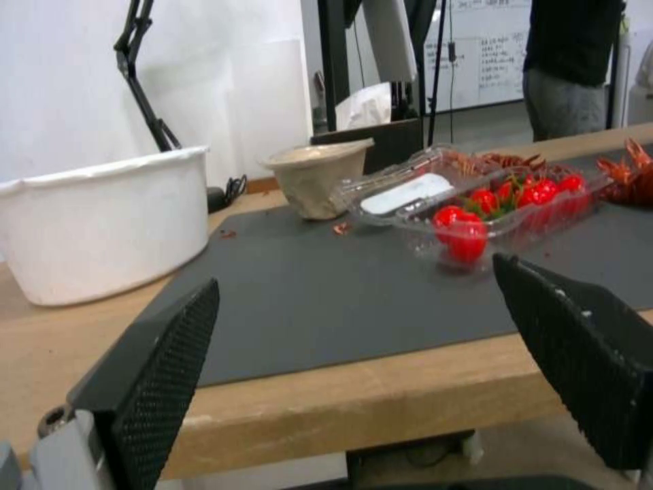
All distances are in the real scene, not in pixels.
d(the point at (249, 158), the point at (179, 334)) ... 72cm
distance camera to the point at (544, 349) ... 10cm
camera proximity the point at (460, 415) vs the point at (249, 158) ... the point at (460, 415)
the point at (82, 50) depth ... 73cm
